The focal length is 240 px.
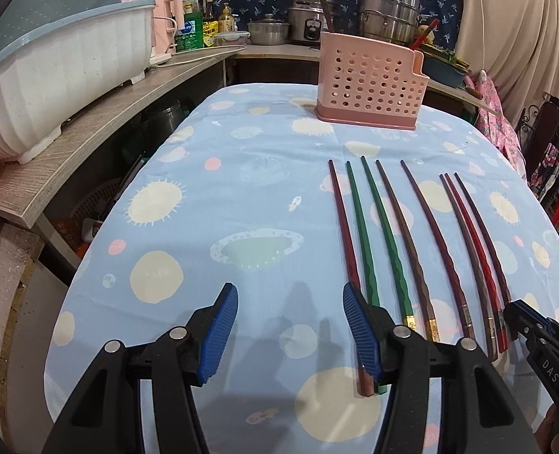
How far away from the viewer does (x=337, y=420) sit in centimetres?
10.6

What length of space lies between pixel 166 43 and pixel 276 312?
837 mm

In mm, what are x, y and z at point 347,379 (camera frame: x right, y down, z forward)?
(42, 97, 124)

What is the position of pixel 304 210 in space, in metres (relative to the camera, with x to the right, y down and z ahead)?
(0.023, -0.015, 0.217)

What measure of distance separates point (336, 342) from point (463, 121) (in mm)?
655

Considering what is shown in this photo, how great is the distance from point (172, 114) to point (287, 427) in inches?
27.99

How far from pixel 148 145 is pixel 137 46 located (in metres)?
0.328

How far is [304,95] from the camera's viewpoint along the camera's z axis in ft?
1.405

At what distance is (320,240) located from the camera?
19.5 centimetres

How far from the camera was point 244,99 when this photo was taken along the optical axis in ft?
1.337

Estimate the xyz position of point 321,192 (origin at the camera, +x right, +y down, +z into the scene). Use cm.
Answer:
(4.2, -3.4, 23.3)

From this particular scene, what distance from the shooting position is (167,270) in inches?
6.83

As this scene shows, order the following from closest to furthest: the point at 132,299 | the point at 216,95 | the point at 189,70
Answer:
1. the point at 132,299
2. the point at 189,70
3. the point at 216,95

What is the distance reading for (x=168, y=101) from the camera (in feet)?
1.845

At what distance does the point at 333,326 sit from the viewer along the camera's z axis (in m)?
0.148

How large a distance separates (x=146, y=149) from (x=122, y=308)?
59.4 centimetres

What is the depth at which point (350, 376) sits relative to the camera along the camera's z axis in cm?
12.5

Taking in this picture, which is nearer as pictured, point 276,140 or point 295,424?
point 295,424

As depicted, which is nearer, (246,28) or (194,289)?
(194,289)

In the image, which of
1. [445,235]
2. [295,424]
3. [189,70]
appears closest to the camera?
[295,424]

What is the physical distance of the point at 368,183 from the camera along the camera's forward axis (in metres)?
0.245

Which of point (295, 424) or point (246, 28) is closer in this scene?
point (295, 424)

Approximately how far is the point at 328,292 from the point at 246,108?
0.342m
